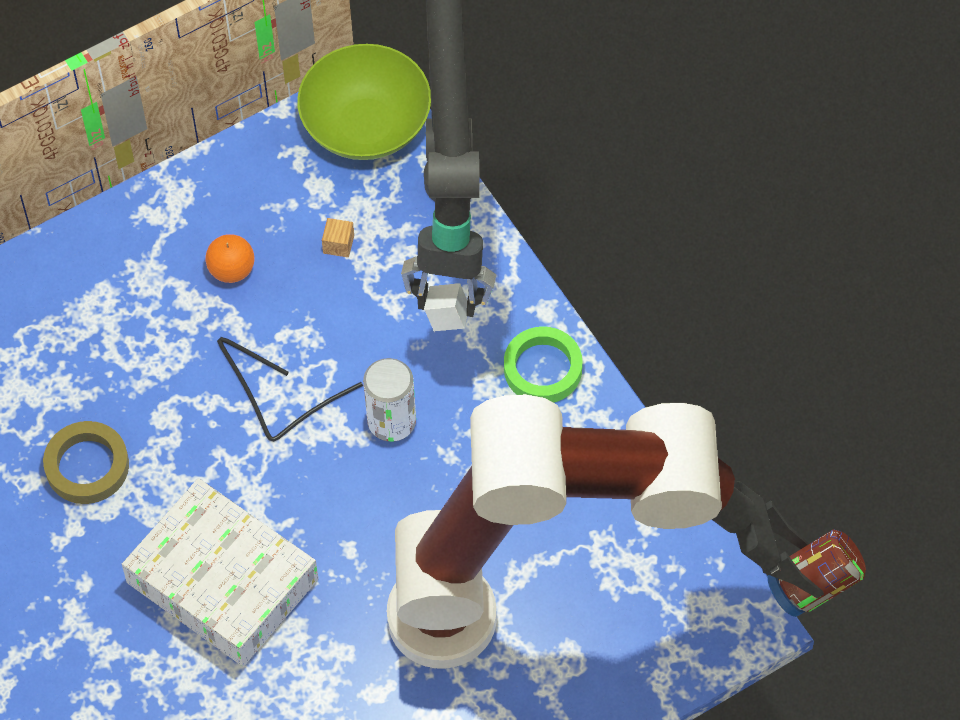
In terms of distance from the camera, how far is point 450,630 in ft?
12.957

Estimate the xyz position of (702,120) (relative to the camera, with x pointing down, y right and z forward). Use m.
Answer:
(-0.418, 0.388, 5.375)

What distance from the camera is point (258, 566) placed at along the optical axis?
398.9 cm

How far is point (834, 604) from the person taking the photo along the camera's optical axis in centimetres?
493.6

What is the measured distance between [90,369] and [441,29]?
2.391 ft

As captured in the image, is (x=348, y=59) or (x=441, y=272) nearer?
(x=441, y=272)

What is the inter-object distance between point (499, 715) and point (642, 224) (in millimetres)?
1515

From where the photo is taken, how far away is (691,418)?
3705mm

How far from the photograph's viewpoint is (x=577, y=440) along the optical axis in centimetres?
362.0

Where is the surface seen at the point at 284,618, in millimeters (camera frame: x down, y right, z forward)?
(337, -255, 4017)

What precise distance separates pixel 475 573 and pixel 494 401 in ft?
1.008

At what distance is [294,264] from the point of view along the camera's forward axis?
427.4 centimetres

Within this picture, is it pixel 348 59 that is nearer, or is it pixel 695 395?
pixel 348 59

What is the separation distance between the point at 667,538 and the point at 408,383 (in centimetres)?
39.9

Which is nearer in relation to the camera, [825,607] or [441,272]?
[441,272]

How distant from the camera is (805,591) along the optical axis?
3.877m

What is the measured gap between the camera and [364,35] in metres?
5.471
